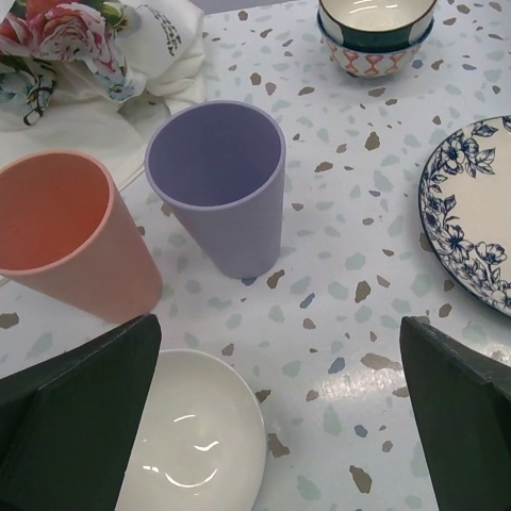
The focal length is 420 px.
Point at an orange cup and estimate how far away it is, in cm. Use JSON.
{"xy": [51, 228], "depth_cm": 29.3}
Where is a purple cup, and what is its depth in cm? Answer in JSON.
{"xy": [221, 186], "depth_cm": 32.8}
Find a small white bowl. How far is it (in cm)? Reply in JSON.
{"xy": [194, 437], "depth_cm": 29.6}
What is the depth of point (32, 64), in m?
0.379
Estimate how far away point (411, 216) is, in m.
0.375
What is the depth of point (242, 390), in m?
0.262
